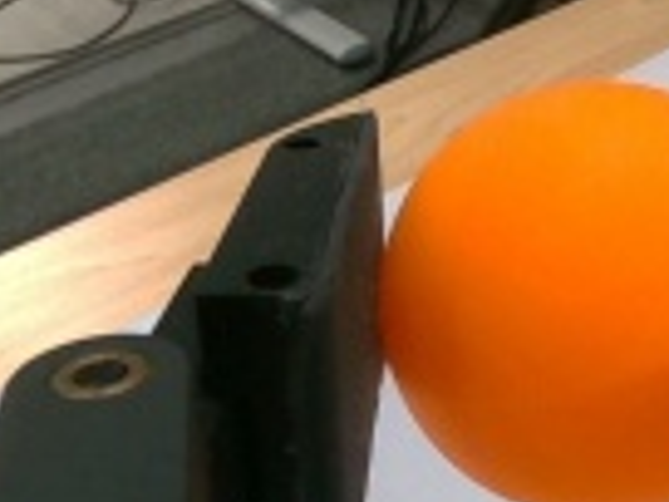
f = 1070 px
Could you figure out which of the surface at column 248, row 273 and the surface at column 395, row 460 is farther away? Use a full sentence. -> Ranking the surface at column 248, row 273 and the surface at column 395, row 460 by depth, the farther comes out as the surface at column 395, row 460.
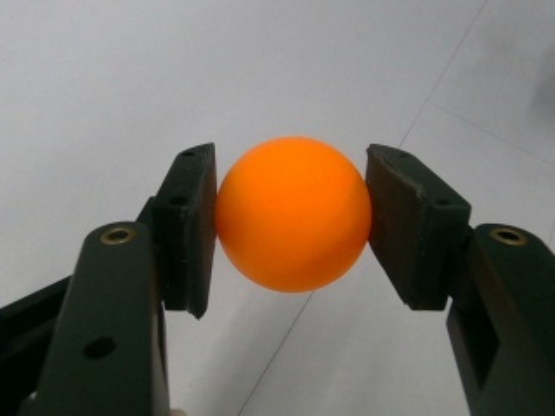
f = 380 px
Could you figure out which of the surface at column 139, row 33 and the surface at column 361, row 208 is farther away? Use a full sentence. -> Ranking the surface at column 139, row 33 and the surface at column 361, row 208 by depth, the farther comes out as the surface at column 139, row 33.
